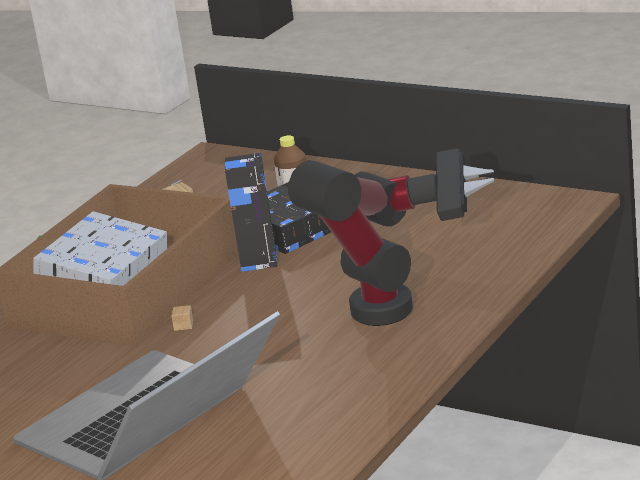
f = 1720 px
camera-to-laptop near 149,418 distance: 2.7 meters
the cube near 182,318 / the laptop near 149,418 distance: 0.5 meters
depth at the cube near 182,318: 3.2 meters
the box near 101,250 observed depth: 3.3 meters
